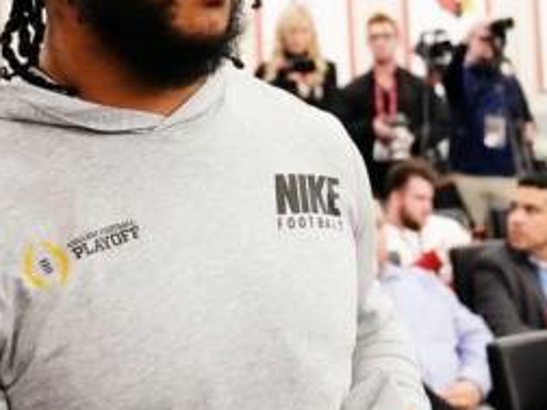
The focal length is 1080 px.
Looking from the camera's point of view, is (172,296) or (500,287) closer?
(172,296)

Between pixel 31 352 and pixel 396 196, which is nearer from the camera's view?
pixel 31 352

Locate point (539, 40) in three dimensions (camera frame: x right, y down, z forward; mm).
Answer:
(2274, -1425, 9346)

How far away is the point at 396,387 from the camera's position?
1.00 metres

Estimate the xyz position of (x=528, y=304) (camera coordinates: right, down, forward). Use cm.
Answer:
(81, 31, 353)

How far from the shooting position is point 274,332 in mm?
892

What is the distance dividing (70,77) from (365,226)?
1.09 ft

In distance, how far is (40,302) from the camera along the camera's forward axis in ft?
2.74

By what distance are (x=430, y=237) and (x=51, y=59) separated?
131 inches

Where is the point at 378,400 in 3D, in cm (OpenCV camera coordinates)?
(9, 17, 96)

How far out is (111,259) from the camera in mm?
861

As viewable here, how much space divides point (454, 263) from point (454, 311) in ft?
1.21

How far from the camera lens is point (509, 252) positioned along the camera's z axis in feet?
12.0

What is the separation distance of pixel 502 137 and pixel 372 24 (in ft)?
3.22

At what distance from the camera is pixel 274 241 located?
3.03 feet

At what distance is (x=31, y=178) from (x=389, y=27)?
4724 millimetres

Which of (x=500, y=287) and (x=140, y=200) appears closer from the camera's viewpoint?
(x=140, y=200)

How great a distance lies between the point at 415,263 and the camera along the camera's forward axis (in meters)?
3.86

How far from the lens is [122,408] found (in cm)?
84

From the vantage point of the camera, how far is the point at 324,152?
1.03m

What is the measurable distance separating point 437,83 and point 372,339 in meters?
5.19
